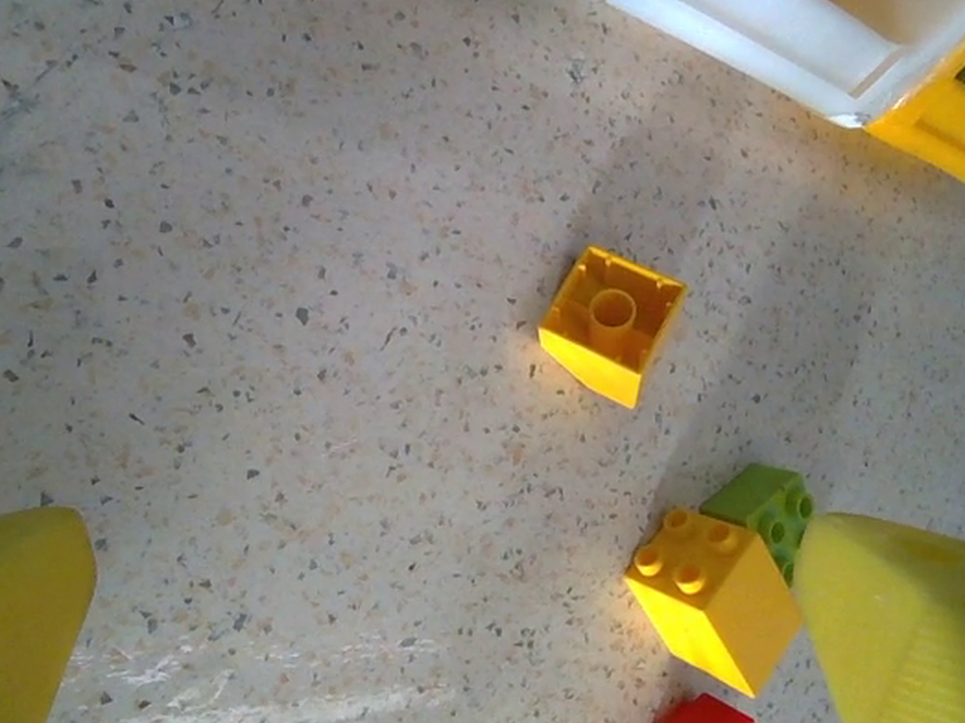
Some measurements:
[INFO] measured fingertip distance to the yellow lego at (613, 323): 128 millimeters
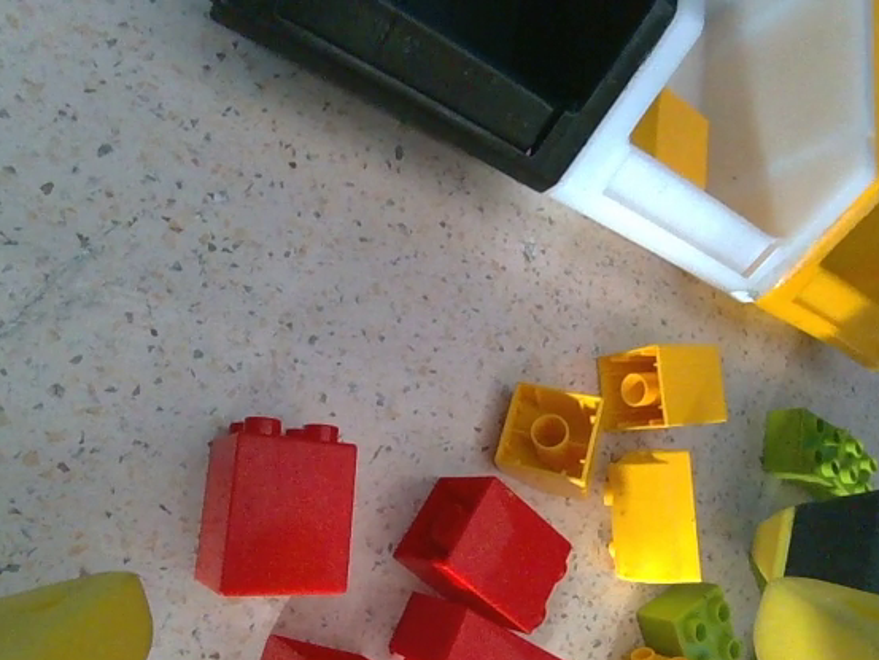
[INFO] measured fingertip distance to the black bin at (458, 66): 161 millimeters
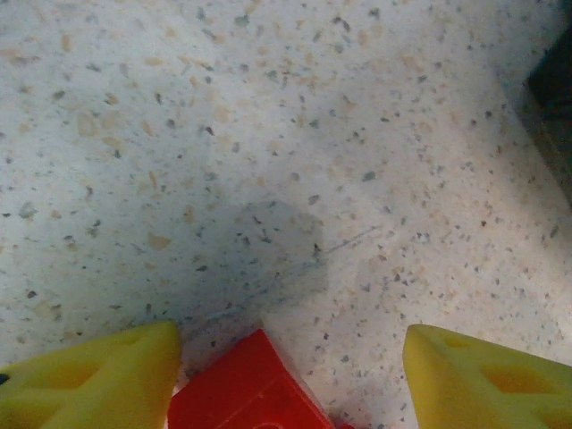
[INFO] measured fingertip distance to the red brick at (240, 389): 17 millimeters
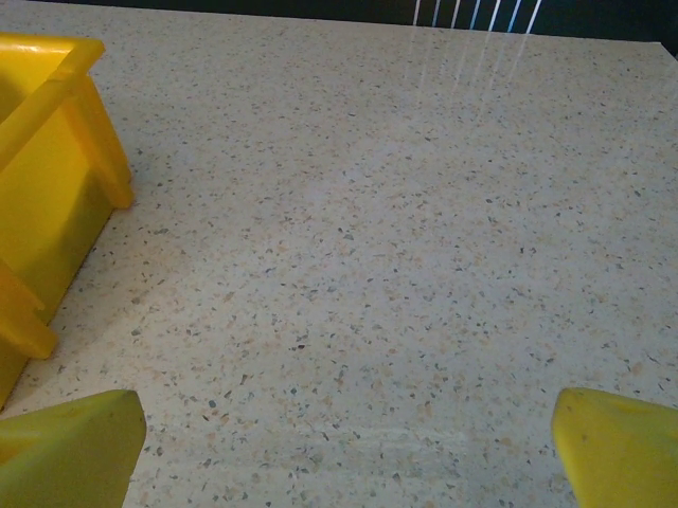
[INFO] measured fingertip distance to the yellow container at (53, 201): 161 millimeters
